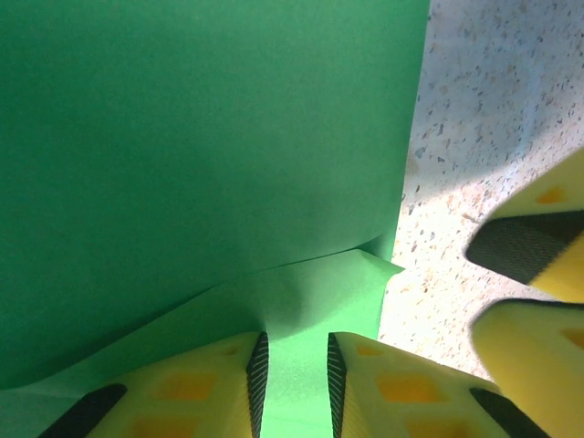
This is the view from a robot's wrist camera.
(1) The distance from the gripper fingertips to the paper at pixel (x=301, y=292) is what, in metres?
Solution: 0.016 m
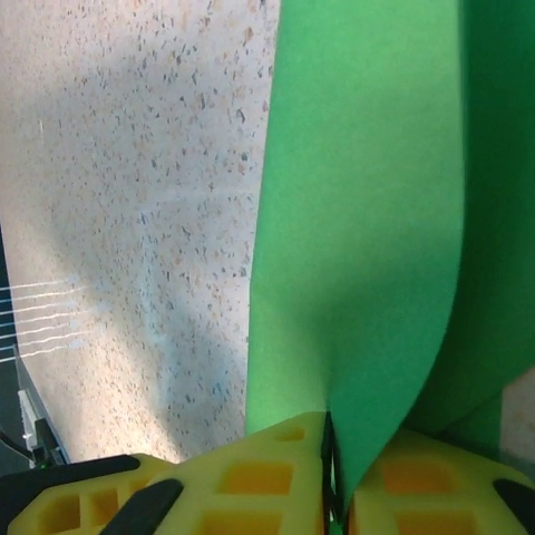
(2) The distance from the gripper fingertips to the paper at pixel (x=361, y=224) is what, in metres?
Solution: 0.045 m
